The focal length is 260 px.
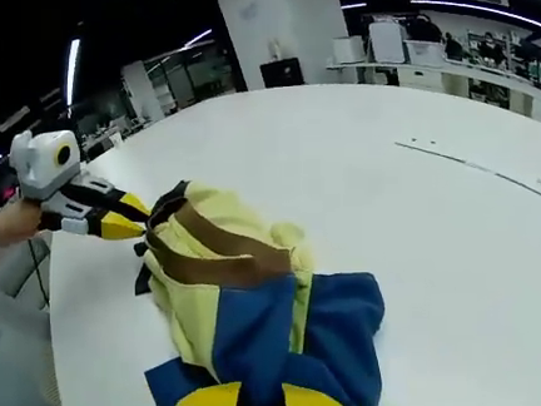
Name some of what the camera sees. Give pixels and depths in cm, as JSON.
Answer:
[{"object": "blue cloth", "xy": [254, 328], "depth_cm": 12.3}]

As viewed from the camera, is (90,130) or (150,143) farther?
(90,130)

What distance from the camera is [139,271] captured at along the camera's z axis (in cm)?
27.4

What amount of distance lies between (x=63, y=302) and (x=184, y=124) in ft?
3.08

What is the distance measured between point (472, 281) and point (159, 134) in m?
1.18

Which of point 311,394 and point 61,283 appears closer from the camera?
point 311,394

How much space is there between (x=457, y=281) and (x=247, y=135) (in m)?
0.54

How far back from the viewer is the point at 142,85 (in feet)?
15.62

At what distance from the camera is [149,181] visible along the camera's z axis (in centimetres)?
54.1

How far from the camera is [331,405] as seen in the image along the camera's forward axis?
7.6 centimetres

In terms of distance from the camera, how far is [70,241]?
1.400 ft

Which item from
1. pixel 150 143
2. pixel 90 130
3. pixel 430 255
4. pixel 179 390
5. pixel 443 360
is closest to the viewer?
pixel 443 360

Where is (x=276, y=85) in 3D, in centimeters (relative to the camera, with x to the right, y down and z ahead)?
(7.1, -123.0, 256.1)

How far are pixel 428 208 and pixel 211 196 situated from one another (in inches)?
8.89

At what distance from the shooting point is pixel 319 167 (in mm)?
378

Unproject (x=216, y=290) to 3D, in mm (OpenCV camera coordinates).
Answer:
(-31, 49, 142)

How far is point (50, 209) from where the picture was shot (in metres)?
0.22

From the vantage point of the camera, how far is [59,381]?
0.15 meters
